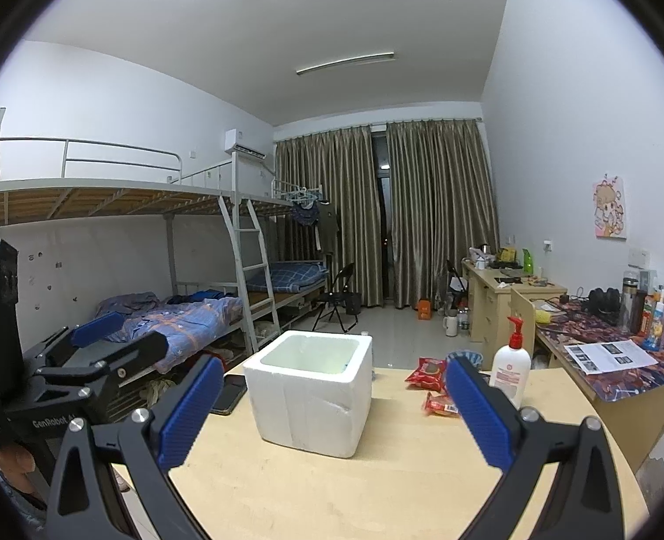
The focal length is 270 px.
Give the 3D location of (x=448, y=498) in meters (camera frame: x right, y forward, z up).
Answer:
(0.159, 0.239, -0.309)

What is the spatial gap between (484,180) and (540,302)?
8.791ft

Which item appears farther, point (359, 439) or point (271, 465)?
point (359, 439)

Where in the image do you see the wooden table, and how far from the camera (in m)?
[377,485], 0.290 m

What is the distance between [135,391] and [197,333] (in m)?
0.697

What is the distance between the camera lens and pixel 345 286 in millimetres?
3329

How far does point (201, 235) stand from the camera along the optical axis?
2.821 meters

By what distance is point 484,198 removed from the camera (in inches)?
122.85

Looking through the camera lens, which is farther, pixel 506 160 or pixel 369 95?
pixel 369 95

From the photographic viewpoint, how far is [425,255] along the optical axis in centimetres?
349.7

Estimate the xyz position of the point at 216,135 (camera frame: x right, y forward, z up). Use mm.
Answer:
(-1488, 2942, 1754)

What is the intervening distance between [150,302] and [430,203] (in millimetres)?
3441

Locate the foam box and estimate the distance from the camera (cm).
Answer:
(309, 402), 35.1 cm

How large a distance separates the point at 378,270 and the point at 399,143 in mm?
1855

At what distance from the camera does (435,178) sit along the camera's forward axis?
3350 mm

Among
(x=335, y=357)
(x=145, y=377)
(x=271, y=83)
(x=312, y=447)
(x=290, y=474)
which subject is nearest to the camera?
(x=290, y=474)

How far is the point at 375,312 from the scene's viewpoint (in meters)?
3.648

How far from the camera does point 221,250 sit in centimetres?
313.0

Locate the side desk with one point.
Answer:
[617, 385]

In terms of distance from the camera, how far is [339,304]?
11.324ft
